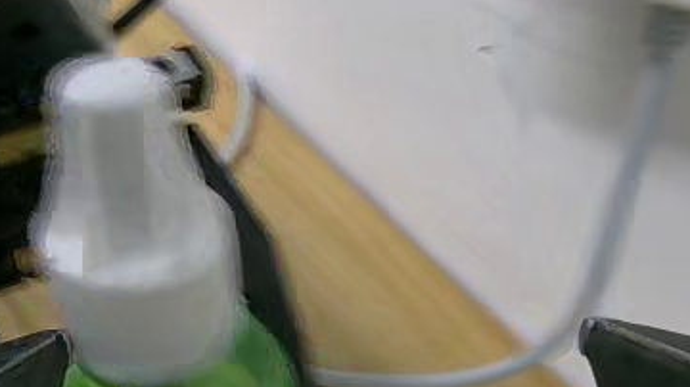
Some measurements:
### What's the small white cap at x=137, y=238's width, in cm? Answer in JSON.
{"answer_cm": 2.4}

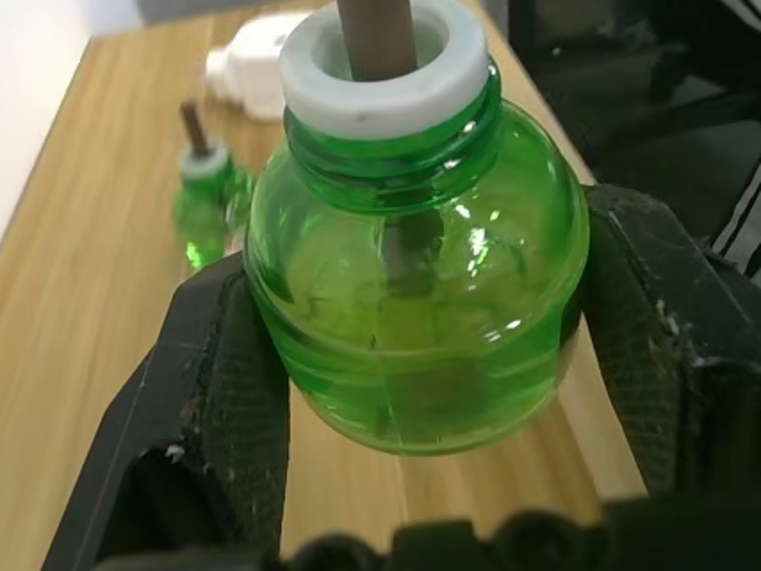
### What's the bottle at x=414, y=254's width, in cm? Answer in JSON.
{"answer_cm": 4.0}

